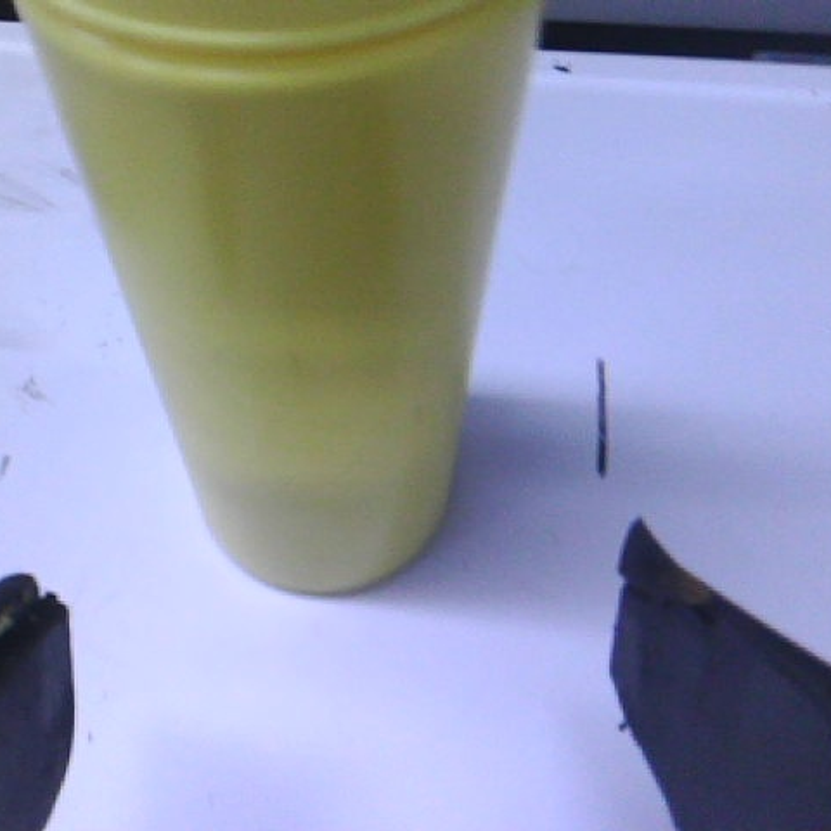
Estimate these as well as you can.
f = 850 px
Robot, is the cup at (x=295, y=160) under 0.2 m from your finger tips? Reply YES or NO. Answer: YES
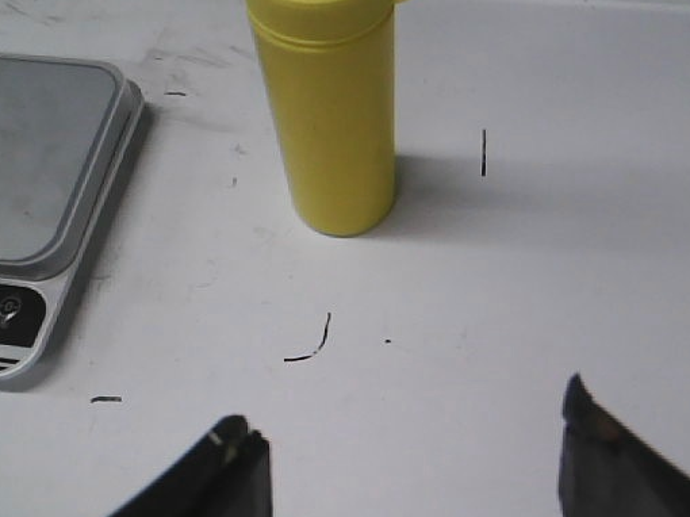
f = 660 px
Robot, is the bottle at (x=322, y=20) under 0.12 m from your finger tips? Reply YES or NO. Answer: NO
